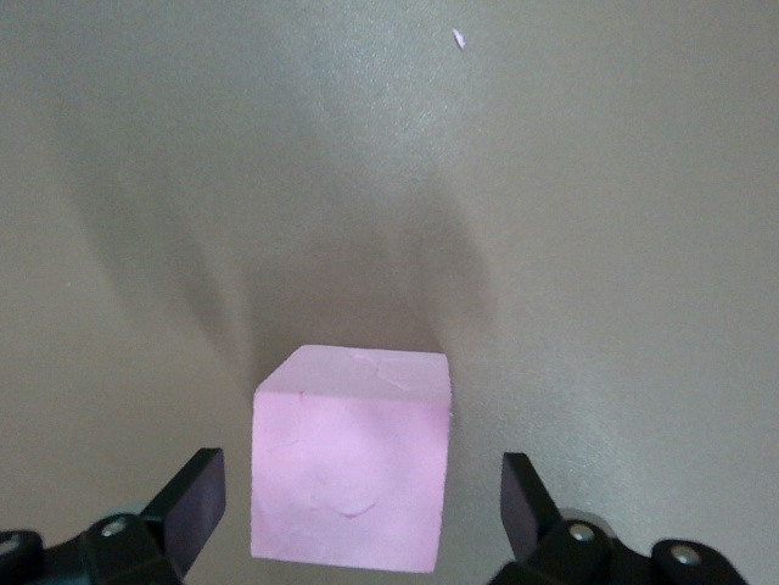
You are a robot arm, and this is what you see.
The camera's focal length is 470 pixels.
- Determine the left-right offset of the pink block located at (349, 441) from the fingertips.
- left: 4 mm
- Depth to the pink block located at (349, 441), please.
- around 151 mm
